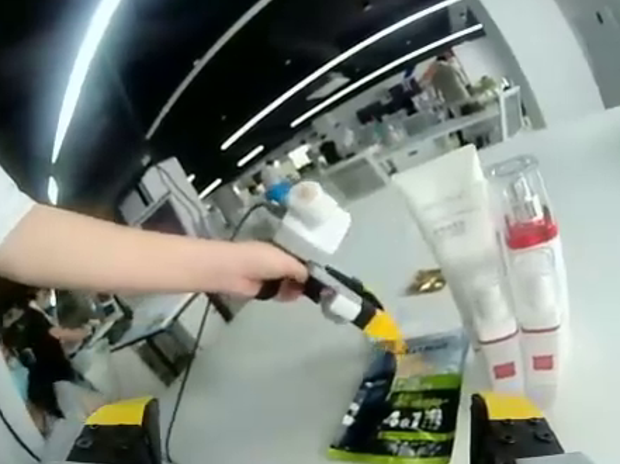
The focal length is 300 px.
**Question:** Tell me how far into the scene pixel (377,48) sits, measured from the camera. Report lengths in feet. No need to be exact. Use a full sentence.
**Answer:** From the lens, pixel (377,48) is about 13 ft away.

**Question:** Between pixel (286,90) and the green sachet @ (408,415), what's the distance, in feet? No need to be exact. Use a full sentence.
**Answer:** The green sachet @ (408,415) lies at a distance from pixel (286,90) of about 16 ft.

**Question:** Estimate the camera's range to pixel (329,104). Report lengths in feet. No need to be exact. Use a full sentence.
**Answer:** Seen from the camera, pixel (329,104) lies at a depth of 16 ft.

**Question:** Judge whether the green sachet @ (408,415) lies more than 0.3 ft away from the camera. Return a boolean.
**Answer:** True

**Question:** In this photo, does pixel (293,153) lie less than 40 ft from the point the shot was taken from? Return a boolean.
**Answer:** True

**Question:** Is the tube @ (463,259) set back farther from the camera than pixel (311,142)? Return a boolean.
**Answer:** False

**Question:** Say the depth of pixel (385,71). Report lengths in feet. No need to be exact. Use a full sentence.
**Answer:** From the lens, pixel (385,71) is about 14 ft away.

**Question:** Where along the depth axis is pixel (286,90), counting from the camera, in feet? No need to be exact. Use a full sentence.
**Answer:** The range from the camera to pixel (286,90) is 15 ft.

